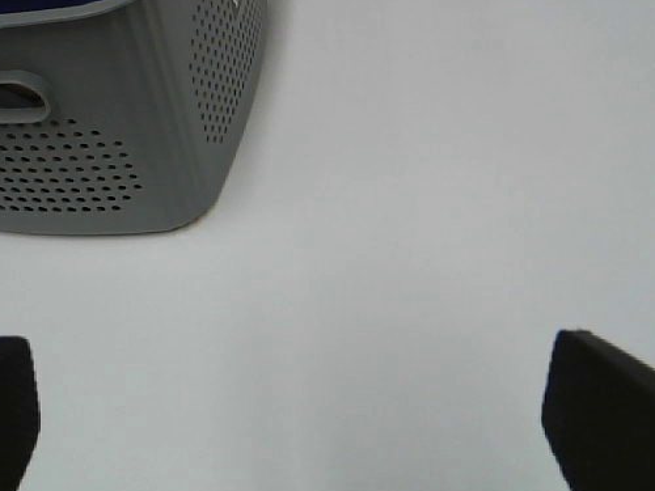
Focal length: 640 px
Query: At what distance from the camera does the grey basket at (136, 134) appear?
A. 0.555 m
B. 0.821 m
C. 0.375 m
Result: C.
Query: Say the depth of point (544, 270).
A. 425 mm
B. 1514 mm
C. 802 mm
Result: A.
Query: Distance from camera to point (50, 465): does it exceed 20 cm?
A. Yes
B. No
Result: A.
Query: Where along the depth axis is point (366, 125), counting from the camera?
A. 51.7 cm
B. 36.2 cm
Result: A.
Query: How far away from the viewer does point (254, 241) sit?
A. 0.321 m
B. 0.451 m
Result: B.
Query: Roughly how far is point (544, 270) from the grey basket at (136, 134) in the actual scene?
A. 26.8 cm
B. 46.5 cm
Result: A.
